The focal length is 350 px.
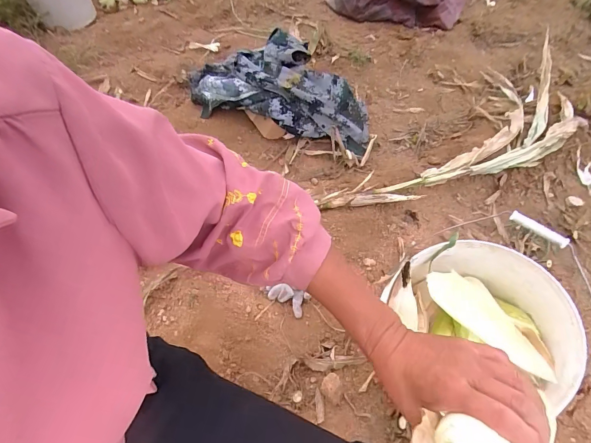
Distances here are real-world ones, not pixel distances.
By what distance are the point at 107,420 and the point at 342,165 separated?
1.13m

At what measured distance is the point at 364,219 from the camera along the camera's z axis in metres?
1.10

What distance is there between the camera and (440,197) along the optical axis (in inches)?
46.90

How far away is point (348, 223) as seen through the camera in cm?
107.9

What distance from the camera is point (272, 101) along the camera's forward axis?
126.7 centimetres

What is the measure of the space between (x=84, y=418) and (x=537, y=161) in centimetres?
147.5

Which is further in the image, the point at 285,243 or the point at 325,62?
the point at 325,62

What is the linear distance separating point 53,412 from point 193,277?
750 millimetres

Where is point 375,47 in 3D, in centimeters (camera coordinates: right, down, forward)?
(41.8, -91.3, 183.8)

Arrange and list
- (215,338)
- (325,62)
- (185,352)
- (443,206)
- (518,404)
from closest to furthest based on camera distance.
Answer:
(518,404), (185,352), (215,338), (443,206), (325,62)

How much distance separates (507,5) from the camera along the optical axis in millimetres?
2105

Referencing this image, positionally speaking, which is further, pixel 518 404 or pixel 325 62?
pixel 325 62

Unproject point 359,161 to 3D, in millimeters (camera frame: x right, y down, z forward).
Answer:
(235, -219, 1282)

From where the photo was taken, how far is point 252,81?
127.4 cm

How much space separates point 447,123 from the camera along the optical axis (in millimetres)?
1486

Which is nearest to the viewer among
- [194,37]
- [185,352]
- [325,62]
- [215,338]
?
[185,352]

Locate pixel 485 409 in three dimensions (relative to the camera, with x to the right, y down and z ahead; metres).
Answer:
(0.135, 0.134, 0.250)

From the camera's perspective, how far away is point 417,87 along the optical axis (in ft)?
5.22

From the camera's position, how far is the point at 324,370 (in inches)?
34.17

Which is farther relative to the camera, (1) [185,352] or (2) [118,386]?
(1) [185,352]

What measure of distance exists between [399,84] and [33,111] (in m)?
1.60

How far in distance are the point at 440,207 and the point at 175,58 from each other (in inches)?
53.82

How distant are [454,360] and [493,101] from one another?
4.881ft
